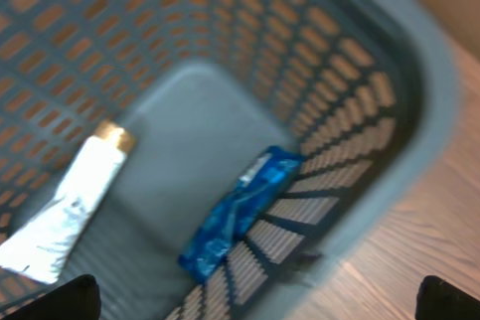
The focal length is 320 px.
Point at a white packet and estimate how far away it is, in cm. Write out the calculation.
Pixel: (32, 253)
Opposite edges: (18, 272), (132, 138)
Size in pixels = √((132 - 18)² + (272 - 138)²) = 176 px
Real size ≈ 20.6 cm
Depth = focal length · real size / size in pixels = 320 · 20.6 / 176 = 37.5 cm
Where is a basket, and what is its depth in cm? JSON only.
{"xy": [227, 78], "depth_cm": 44.6}
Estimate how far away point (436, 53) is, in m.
0.196
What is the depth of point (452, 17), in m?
0.496
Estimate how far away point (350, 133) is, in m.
0.298
